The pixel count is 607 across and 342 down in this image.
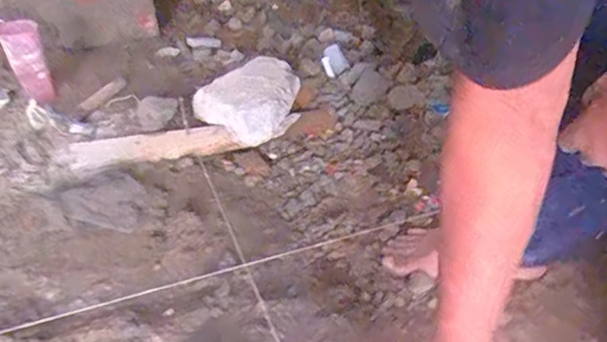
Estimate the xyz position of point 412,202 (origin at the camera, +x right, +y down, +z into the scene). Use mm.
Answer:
(189, 54, 883)

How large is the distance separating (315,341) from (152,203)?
1.181 feet

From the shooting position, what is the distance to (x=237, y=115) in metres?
0.90

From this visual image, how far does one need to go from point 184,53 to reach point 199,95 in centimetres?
50.4

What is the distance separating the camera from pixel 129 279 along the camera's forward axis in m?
0.70

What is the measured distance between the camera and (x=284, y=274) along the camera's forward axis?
71.1cm

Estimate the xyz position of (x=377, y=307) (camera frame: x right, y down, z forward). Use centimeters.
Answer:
(9.9, 18.3, 68.8)

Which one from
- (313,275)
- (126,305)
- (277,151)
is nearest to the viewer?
(126,305)

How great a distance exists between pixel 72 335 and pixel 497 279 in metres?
0.48

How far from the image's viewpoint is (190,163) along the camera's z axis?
93.3 cm

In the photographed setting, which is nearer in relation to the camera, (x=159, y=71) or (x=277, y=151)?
(x=277, y=151)

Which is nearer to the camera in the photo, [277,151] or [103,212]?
[103,212]

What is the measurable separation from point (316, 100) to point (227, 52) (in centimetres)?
45.7

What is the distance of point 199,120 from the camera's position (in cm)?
101.9

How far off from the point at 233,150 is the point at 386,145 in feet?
1.02

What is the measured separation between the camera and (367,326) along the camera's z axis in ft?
2.15

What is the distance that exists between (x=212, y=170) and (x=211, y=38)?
805 mm

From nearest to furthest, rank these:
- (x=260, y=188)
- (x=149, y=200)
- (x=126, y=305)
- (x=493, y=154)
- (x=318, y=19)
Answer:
(x=493, y=154) < (x=126, y=305) < (x=149, y=200) < (x=260, y=188) < (x=318, y=19)

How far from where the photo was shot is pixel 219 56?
1.44 m

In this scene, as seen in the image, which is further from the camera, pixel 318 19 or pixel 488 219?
pixel 318 19

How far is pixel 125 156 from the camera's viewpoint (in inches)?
36.26

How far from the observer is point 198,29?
192.4cm

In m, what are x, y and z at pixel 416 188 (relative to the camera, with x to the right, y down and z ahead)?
(0.203, 0.031, 0.918)
